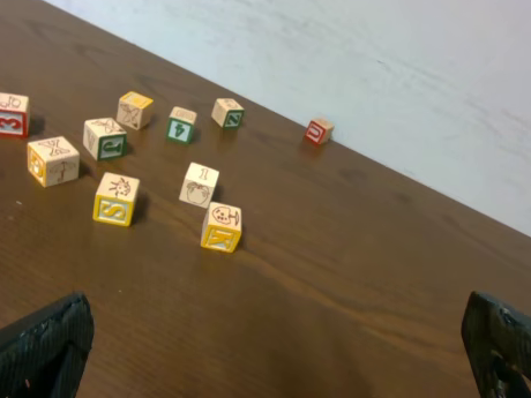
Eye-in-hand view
If this image were displayed mirrored, would the bird block at (52, 154) show up on the left or right half?
right
Which side of the yellow cube at (222, 224), left or right as the camera sees it, would you poke so that it slides closer to the bird block at (52, 154)?
right
Suppose the image is mirrored top-to-bottom; is the yellow cube at (222, 224) then positioned higher in it than the bird block at (52, 154)?
yes
